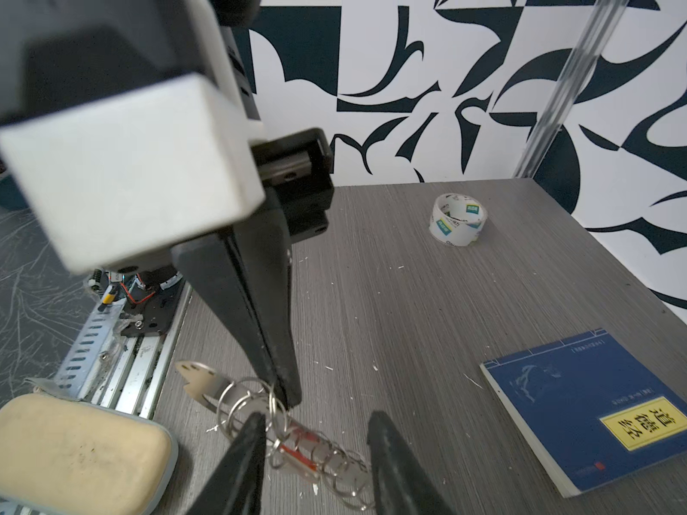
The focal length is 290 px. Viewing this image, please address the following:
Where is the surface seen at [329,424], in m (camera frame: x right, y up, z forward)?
(-0.017, -0.171, 0.314)

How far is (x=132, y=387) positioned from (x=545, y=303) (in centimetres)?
57.0

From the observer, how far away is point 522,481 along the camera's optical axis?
0.30 meters

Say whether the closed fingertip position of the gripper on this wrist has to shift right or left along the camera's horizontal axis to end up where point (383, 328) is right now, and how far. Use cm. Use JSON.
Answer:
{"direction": "right", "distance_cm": 6.2}

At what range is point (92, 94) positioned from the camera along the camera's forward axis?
1.71 inches

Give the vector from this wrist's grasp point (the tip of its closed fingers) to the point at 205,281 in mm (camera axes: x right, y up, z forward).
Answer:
(-44, 43, 13)

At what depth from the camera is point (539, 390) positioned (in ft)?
1.14

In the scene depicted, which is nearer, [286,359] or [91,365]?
[286,359]

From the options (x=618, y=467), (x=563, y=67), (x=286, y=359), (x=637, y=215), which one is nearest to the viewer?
(x=286, y=359)

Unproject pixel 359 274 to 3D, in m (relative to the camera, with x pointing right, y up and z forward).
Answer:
(0.022, -0.027, 0.470)

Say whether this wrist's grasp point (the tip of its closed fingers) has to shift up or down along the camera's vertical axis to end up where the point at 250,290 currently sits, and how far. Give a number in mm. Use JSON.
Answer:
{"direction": "up", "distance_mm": 39}

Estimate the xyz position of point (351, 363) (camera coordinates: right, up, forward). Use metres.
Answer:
(0.007, -0.125, 0.364)

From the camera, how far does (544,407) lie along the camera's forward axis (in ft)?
1.10

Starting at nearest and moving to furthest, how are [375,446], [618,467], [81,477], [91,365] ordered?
[375,446] → [81,477] → [618,467] → [91,365]

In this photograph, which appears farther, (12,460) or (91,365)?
(91,365)

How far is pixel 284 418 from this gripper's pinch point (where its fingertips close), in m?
0.04

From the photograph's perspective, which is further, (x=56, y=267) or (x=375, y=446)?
(x=56, y=267)

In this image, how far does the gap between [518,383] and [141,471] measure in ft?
1.30

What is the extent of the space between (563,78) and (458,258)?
1.445ft

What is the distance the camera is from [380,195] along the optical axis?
63.3cm

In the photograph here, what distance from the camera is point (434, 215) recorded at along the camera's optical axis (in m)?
0.53

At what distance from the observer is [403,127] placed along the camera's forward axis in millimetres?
665

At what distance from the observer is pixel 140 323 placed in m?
0.37

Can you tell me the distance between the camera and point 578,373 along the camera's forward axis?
36.8 centimetres

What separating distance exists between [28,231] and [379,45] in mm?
731

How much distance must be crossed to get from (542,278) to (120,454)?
58.6cm

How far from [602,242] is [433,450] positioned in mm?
532
